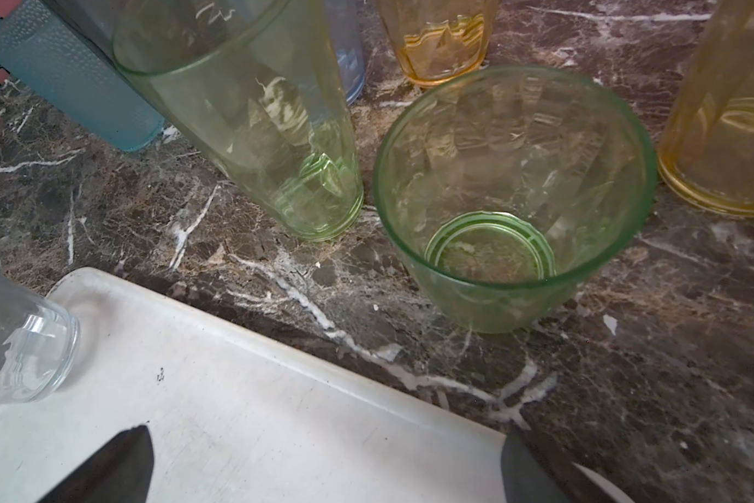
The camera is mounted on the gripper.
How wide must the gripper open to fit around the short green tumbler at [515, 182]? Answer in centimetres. Roughly 8.3 cm.
